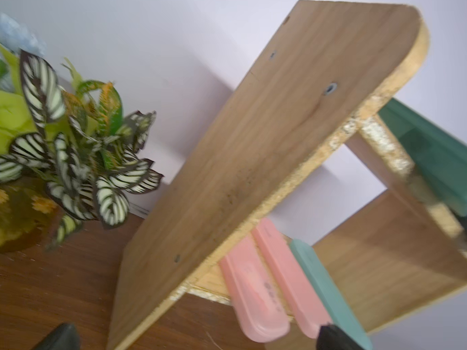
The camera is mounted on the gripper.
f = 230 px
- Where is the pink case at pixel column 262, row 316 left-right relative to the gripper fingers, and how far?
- Right by 6.5 centimetres.
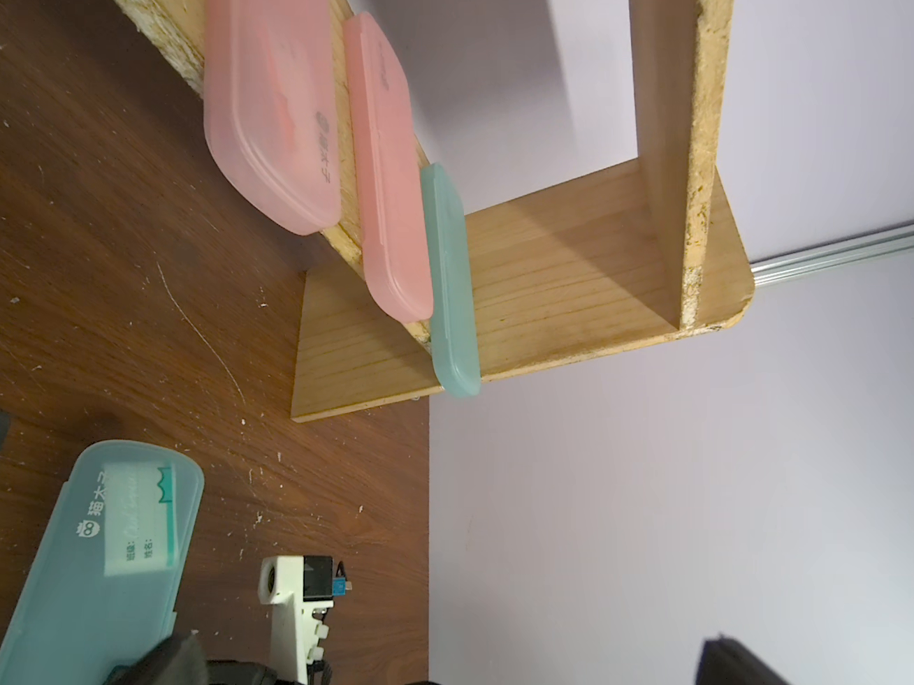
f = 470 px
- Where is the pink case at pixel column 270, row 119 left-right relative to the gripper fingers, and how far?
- Left by 8.7 centimetres.
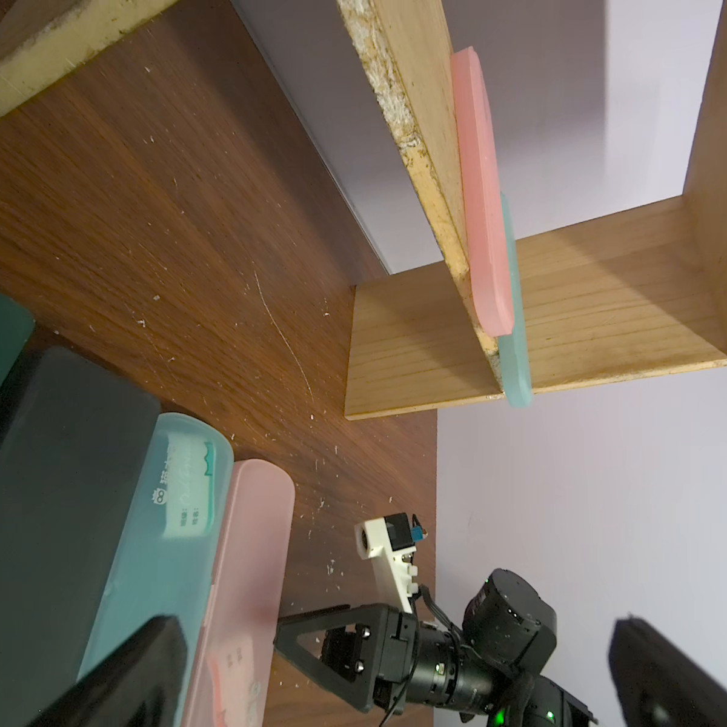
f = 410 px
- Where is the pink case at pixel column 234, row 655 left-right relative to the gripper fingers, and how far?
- Left by 13.2 centimetres.
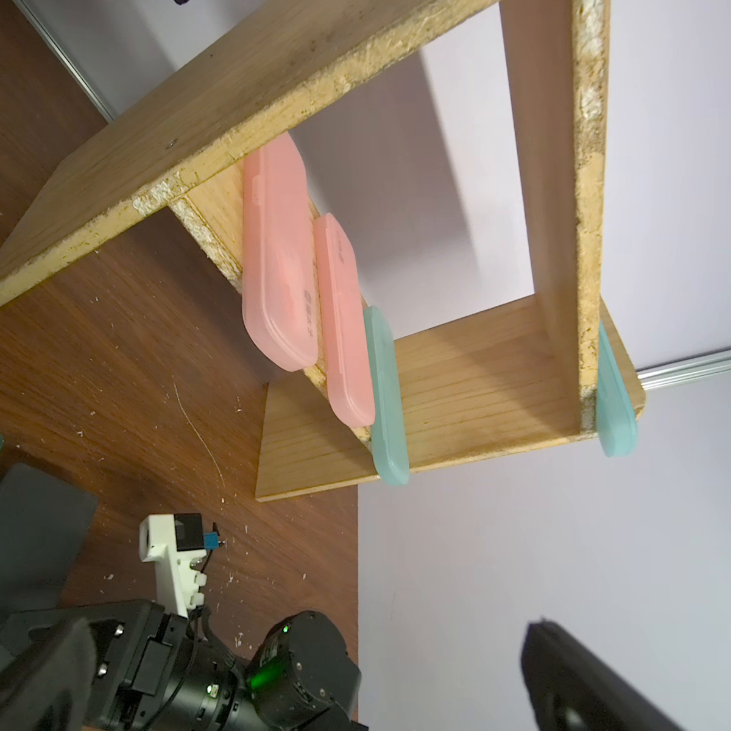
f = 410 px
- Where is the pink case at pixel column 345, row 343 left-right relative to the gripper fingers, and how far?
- Right by 2.4 centimetres.
